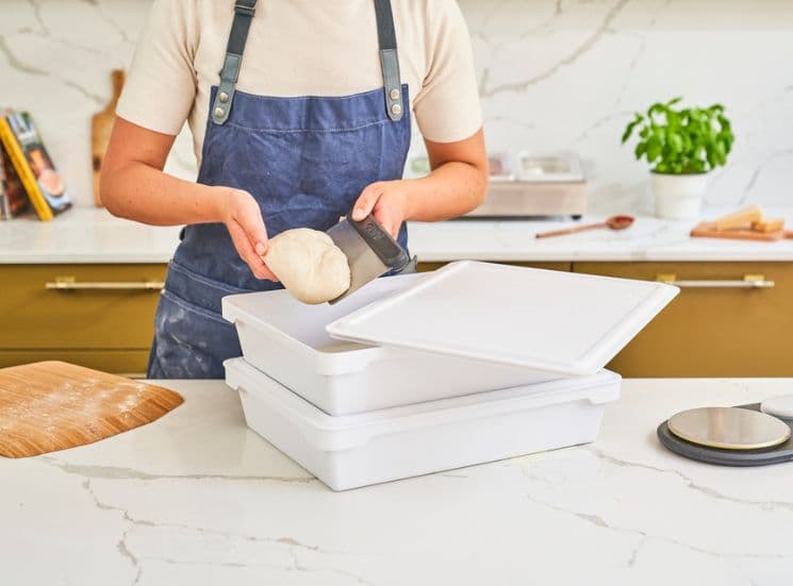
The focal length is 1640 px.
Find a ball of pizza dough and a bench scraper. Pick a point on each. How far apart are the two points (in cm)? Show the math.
Ball of pizza dough: at (309, 265), depth ≈ 199.7 cm
Bench scraper: at (368, 251), depth ≈ 205.1 cm
Gap across the image ≈ 7.4 cm
Depth gap = 205.1 - 199.7 = 5.4 cm
Straight-line distance = sqrt(gap across the image^2 + depth gap^2) = sqrt(7.4^2 + 5.4^2) = 9.2 cm
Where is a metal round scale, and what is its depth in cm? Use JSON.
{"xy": [729, 429], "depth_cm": 203.5}
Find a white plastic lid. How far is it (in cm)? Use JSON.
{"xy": [512, 315], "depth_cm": 195.3}
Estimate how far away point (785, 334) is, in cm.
338.1
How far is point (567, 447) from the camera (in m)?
2.05
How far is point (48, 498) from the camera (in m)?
1.92
